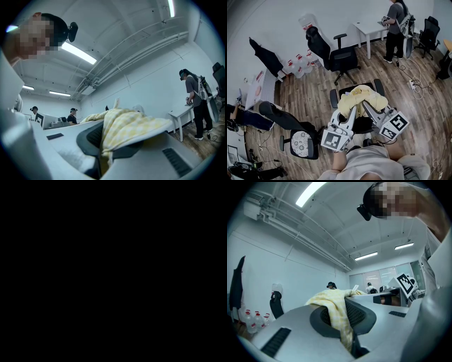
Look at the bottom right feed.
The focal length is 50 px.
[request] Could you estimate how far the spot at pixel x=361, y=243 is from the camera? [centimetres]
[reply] 268.1
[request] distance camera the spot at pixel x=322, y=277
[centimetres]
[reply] 224.7
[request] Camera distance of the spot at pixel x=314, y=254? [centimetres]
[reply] 211.8
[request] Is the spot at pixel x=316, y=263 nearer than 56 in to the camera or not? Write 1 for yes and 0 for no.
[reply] 0
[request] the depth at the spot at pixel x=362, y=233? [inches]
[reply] 82.3
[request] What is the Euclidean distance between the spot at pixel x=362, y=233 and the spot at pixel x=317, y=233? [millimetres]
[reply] 2060
